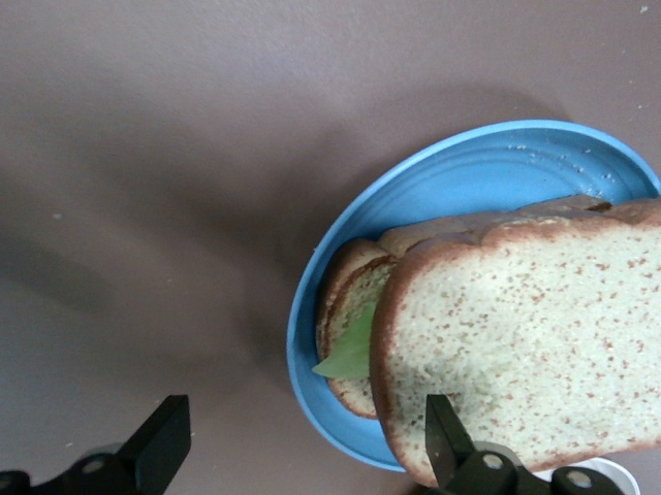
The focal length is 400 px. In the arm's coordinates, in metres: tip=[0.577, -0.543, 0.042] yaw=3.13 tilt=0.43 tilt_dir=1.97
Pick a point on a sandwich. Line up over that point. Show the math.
Sandwich: pixel (520, 314)
Where the gripper would land: (303, 369)
Error right in the picture ~ 0.075 m
Error up in the picture ~ 0.044 m
Picture right, in the arm's axes = (cos(yaw), sin(yaw)) = (cos(3.13), sin(3.13)) = (-1.000, 0.012)
Picture up, in the arm's axes = (-sin(yaw), cos(yaw)) = (-0.012, -1.000)
Move = error right * picture right + error up * picture up = 0.075 * (-1.000, 0.012) + 0.044 * (-0.012, -1.000) = (-0.076, -0.043) m
Target = tip + move = (0.577, -0.543) + (-0.076, -0.043) = (0.501, -0.586) m
Distance to move = sqrt((-0.076)**2 + (-0.043)**2) = 0.087 m
Lined up before the move (within 0.02 m)? 0.087 >= 0.02, so no
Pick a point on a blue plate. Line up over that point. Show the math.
Blue plate: pixel (508, 165)
Where the gripper would land: (303, 369)
Error right in the picture ~ 0.100 m
Error up in the picture ~ 0.080 m
Picture right, in the arm's axes = (cos(yaw), sin(yaw)) = (cos(3.13), sin(3.13)) = (-1.000, 0.012)
Picture up, in the arm's axes = (-sin(yaw), cos(yaw)) = (-0.012, -1.000)
Move = error right * picture right + error up * picture up = 0.100 * (-1.000, 0.012) + 0.080 * (-0.012, -1.000) = (-0.101, -0.079) m
Target = tip + move = (0.577, -0.543) + (-0.101, -0.079) = (0.476, -0.622) m
Distance to move = sqrt((-0.101)**2 + (-0.079)**2) = 0.128 m
Lined up before the move (within 0.02 m)? 0.128 >= 0.02, so no
